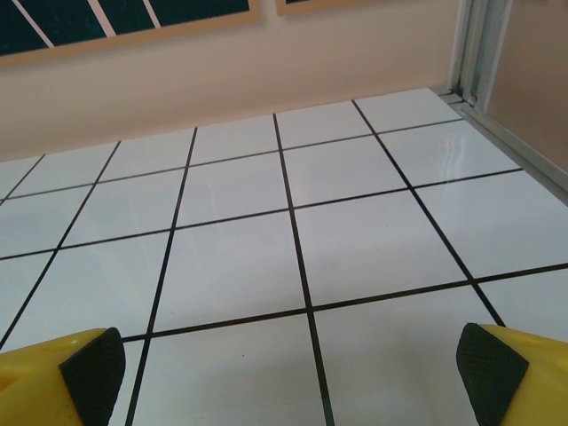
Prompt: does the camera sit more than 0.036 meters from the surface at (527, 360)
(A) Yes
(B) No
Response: (A)

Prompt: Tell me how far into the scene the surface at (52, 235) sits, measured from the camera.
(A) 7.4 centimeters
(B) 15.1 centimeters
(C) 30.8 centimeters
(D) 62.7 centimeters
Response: (C)

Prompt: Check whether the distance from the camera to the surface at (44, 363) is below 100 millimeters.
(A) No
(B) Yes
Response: (B)

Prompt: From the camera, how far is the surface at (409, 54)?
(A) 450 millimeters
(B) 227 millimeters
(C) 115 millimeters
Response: (A)

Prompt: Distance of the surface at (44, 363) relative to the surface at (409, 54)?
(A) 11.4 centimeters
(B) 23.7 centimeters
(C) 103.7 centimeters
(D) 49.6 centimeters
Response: (D)

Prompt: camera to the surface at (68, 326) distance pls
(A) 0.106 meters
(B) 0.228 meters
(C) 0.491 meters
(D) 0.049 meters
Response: (B)

